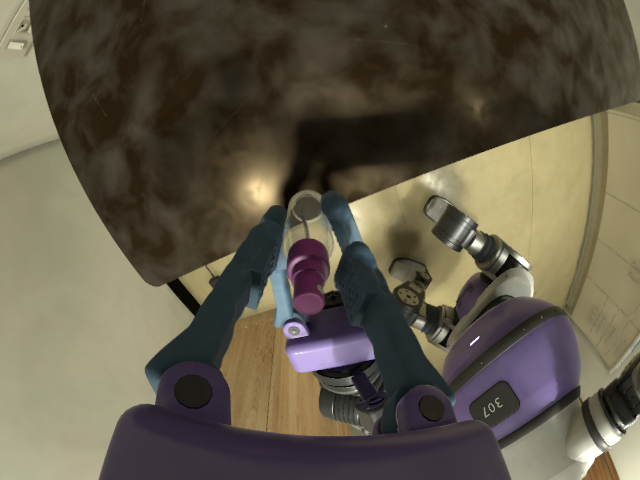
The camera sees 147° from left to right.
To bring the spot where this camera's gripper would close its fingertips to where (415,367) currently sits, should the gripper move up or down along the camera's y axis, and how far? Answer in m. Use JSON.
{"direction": "down", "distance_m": 0.034}

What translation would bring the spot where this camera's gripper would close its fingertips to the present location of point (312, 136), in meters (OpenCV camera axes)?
(0.000, -0.086, 0.039)

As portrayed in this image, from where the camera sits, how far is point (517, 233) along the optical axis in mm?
1114

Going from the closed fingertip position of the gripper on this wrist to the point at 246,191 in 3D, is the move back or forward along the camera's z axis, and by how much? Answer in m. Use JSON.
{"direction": "forward", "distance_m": 0.057}

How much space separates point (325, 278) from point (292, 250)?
0.072 feet

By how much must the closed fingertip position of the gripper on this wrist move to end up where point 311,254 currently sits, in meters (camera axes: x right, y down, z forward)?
(0.002, -0.002, -0.018)

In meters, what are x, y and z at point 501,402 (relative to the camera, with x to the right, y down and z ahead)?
(0.358, 0.321, 0.323)

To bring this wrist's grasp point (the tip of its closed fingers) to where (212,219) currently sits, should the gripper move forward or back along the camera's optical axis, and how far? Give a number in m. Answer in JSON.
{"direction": "forward", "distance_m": 0.067}

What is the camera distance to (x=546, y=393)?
26.2 centimetres

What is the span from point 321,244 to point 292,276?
26 millimetres

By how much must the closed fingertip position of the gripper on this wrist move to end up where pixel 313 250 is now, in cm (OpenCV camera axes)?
(0.3, -0.4, -1.5)

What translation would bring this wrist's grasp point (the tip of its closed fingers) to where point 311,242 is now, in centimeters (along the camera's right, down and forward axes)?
(0.1, -0.7, -0.9)

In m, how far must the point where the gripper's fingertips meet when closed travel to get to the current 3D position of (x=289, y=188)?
0.079

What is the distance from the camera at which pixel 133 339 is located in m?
0.734

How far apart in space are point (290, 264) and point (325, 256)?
0.018 meters

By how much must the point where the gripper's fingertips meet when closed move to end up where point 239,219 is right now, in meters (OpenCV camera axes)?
(-0.063, -0.026, 0.069)

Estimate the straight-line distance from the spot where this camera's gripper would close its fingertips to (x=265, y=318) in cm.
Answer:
117.9

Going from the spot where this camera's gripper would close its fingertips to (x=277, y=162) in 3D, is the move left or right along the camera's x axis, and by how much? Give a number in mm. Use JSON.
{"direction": "left", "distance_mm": 27}

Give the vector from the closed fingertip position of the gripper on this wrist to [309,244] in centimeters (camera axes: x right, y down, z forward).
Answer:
(0.0, -0.6, -1.0)

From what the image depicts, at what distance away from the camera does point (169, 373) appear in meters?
0.046
